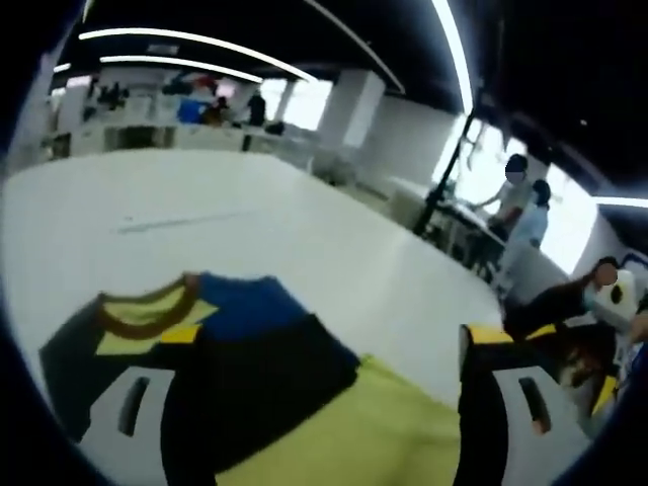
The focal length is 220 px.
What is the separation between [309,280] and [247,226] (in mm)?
162

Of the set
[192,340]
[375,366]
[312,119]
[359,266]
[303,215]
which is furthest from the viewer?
[312,119]

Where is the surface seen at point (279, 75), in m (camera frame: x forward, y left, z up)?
(5.336, 1.686, 5.187)

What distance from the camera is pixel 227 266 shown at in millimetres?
263

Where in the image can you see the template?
(375, 425)

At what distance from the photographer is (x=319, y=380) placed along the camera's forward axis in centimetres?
16.4

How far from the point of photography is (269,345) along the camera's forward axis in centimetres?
18.0

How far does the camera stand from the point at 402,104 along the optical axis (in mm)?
4252

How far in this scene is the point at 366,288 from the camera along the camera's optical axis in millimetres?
332

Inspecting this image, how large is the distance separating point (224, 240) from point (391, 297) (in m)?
0.281

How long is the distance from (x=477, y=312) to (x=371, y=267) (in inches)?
10.45

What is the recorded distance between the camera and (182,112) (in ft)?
4.934

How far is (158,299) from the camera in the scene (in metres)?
0.164

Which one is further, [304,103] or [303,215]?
[304,103]

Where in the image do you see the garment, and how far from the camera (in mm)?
(253,354), 165 mm

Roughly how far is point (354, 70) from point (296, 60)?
1910mm

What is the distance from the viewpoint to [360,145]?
4.327m

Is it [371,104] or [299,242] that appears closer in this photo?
[299,242]

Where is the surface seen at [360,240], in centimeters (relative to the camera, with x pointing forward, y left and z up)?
(48.9, -6.5, -0.8)
